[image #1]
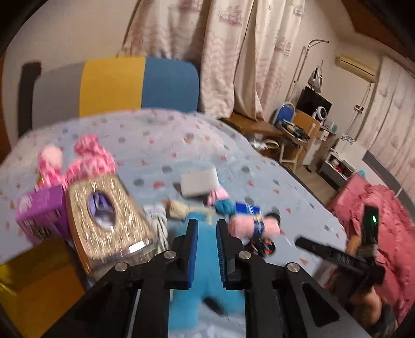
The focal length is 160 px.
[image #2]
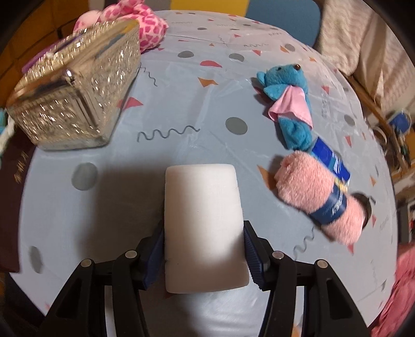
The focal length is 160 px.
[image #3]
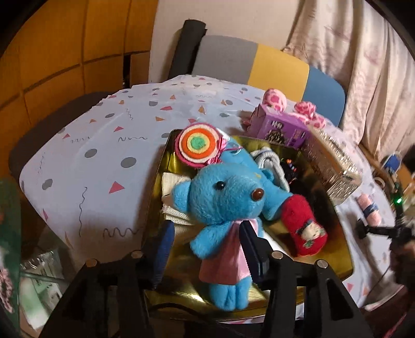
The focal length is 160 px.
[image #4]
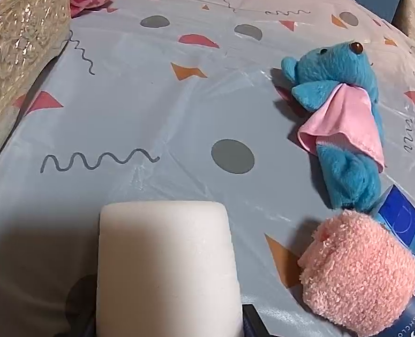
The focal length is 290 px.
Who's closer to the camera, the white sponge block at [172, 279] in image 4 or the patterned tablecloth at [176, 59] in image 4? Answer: The white sponge block.
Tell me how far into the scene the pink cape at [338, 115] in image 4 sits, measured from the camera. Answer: 178mm.
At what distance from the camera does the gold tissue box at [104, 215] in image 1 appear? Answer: 190mm.
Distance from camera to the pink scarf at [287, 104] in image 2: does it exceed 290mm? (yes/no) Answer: No.
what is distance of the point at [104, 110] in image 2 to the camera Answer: 111mm.
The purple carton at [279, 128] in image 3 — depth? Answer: 283mm.
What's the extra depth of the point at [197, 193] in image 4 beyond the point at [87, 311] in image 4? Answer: 61mm.
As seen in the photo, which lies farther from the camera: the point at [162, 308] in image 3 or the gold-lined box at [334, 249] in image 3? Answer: The gold-lined box at [334, 249] in image 3.
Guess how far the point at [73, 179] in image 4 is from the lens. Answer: 138mm.
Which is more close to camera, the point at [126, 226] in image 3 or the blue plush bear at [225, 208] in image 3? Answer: The blue plush bear at [225, 208] in image 3.
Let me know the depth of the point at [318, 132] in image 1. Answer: 1641mm.
